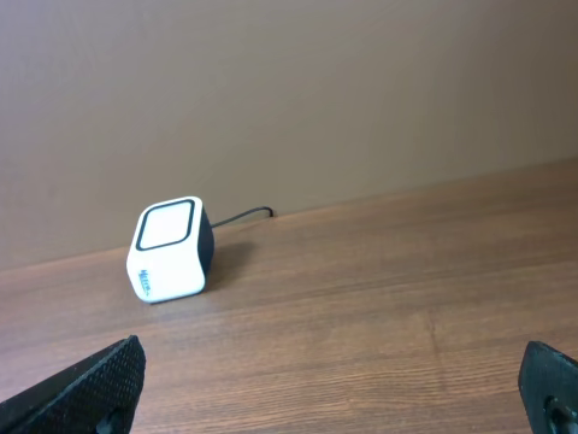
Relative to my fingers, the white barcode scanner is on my left.
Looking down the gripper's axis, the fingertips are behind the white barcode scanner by thirty-four centimetres.
